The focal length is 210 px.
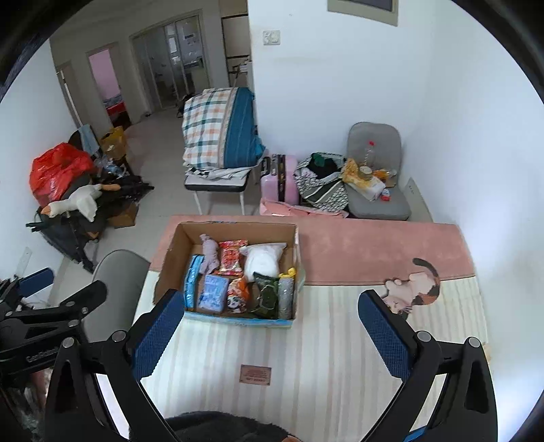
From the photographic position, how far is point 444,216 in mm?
713

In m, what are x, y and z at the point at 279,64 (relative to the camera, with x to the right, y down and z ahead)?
(0.050, -0.854, 0.832)

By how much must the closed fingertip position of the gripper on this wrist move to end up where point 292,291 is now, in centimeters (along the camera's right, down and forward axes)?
(5.2, 10.4, 33.6)

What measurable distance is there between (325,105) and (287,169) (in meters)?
0.442

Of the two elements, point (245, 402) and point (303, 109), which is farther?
point (303, 109)

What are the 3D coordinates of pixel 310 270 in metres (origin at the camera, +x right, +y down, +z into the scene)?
(0.110, 0.110, 0.557)

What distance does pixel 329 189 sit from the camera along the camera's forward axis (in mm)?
1163

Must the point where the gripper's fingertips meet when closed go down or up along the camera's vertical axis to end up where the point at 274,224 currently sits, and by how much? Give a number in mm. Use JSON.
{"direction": "up", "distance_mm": 52}

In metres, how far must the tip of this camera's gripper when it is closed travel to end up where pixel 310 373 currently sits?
0.407

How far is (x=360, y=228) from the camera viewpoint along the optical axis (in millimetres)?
631

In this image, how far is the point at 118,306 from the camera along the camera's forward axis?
46.7 cm

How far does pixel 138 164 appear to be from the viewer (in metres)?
2.205

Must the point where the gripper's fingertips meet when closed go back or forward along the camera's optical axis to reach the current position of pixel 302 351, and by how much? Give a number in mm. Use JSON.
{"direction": "forward", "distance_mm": 302}

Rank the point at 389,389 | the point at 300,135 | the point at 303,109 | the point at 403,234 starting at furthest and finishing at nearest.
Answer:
the point at 300,135 > the point at 303,109 > the point at 403,234 > the point at 389,389

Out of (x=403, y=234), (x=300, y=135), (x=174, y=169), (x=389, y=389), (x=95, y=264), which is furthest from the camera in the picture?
(x=174, y=169)

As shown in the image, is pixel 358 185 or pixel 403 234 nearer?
pixel 403 234

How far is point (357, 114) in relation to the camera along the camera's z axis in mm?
995

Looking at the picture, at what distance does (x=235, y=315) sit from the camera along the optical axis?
1.590ft

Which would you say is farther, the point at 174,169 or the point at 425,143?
the point at 174,169

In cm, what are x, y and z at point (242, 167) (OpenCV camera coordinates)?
(-16.5, -37.7, 120.8)

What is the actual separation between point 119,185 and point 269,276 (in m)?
1.735

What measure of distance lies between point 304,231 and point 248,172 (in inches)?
29.16

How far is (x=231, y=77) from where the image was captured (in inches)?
115.49

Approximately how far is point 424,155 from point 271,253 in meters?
1.001

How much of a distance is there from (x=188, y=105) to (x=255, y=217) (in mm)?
1045

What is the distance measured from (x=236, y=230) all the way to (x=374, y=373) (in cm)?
52.0

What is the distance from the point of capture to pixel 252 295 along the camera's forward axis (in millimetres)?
514
